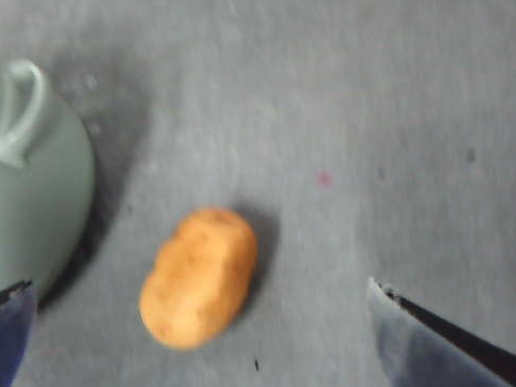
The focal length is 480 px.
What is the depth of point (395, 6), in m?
0.364
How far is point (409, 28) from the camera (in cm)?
35.2
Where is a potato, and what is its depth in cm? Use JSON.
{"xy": [194, 292], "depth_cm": 28.2}
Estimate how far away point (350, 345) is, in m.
0.285
